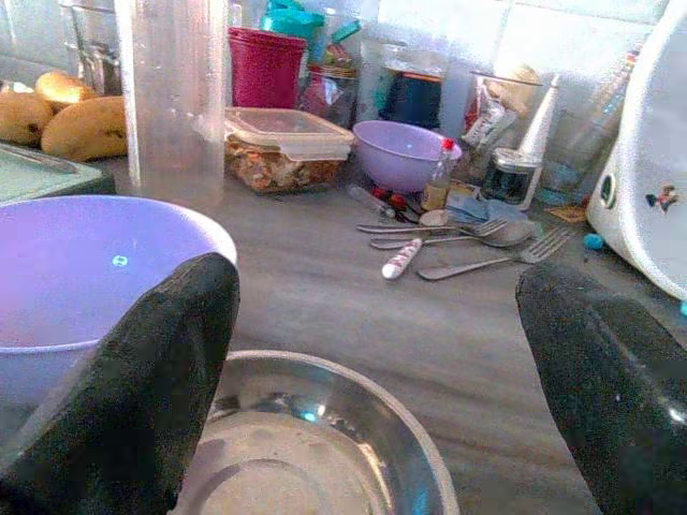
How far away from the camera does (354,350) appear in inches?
10.76

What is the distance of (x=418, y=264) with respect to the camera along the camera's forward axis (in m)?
0.389

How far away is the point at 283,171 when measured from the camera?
1.504ft

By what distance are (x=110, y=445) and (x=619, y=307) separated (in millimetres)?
80

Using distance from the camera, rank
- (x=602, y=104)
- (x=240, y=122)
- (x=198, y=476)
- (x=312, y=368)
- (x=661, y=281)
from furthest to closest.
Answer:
(x=602, y=104) → (x=240, y=122) → (x=661, y=281) → (x=312, y=368) → (x=198, y=476)

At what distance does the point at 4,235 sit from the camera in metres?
0.223

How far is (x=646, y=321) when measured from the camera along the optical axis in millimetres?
69

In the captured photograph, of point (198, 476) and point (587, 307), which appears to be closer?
point (587, 307)

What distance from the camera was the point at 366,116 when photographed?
65.5 cm

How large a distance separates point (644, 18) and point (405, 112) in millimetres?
314

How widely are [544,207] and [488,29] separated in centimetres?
25.6

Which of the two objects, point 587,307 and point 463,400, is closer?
point 587,307

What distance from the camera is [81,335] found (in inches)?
9.25

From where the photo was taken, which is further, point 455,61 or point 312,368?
point 455,61

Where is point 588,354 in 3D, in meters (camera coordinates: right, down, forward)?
(0.040, 0.017, 0.070)

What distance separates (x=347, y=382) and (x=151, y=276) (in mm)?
136

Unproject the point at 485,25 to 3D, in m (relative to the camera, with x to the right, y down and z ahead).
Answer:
(0.195, -0.312, 0.592)

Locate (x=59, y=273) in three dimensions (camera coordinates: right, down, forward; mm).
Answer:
(-159, 12, 242)

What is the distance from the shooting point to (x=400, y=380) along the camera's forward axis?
254 millimetres

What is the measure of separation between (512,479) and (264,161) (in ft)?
1.169

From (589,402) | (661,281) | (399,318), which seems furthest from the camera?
(661,281)

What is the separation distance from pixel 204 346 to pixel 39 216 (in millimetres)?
216

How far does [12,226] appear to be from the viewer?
0.226 m
